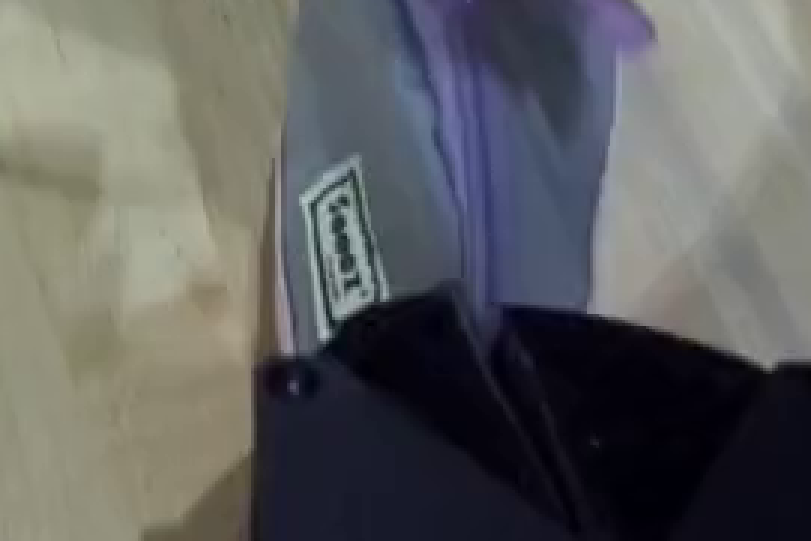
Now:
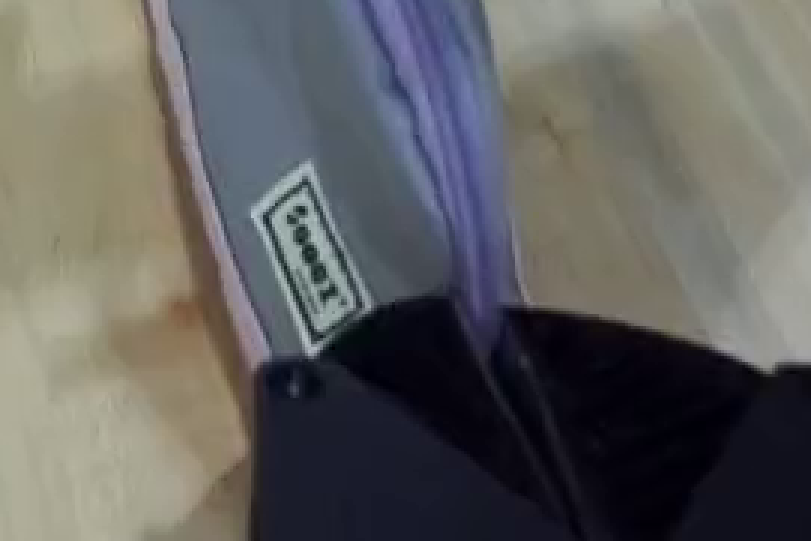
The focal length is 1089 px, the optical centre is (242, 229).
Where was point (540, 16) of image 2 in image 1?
hidden
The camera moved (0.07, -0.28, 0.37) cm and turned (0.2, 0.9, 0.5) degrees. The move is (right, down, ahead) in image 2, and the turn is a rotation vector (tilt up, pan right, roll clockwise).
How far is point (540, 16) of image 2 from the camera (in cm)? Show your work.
Same point in image 1: hidden, so can't triangulate
Depth ≈ 35.9 cm
